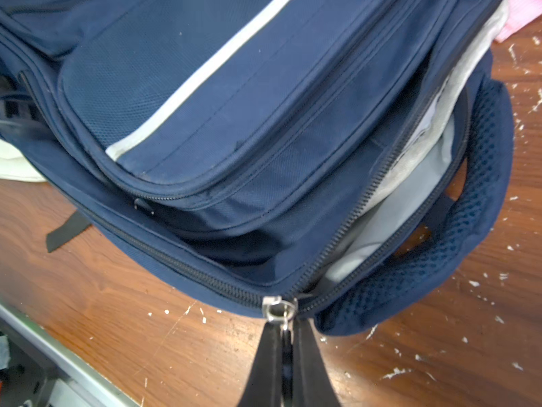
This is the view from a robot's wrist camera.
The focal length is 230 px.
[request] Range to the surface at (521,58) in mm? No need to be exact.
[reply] 165
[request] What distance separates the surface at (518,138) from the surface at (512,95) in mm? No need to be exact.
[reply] 32
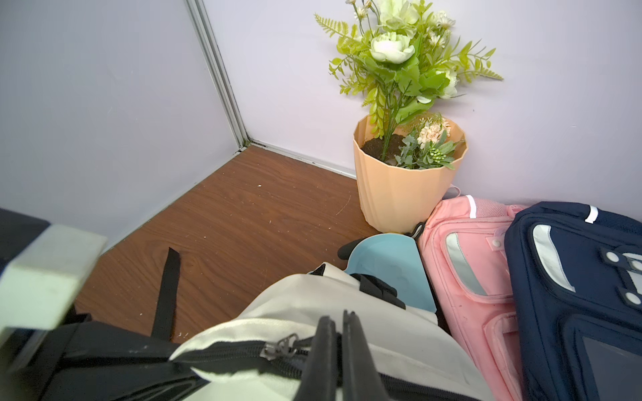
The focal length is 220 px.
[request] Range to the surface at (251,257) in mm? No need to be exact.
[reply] 466
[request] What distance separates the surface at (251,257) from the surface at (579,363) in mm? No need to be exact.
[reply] 489
